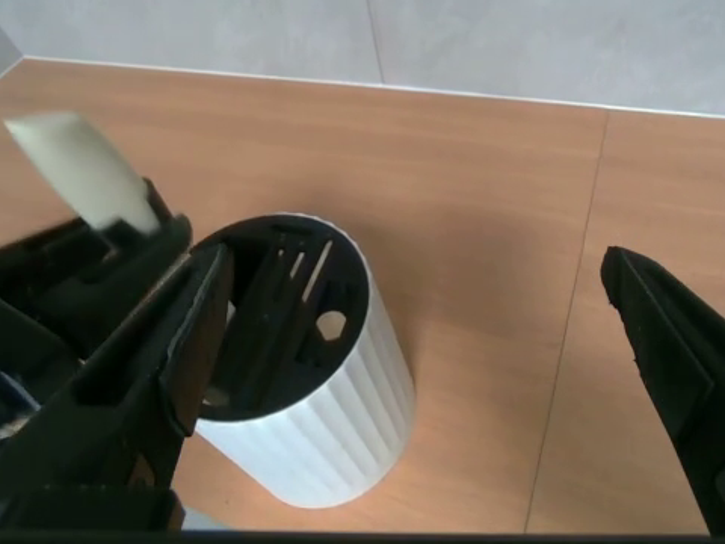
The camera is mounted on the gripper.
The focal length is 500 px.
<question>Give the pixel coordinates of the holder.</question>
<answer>(305, 401)</answer>
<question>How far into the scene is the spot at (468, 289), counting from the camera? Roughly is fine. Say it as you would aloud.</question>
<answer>Forty-nine centimetres</answer>
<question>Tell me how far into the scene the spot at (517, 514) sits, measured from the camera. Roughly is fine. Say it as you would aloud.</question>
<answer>Thirty-eight centimetres</answer>
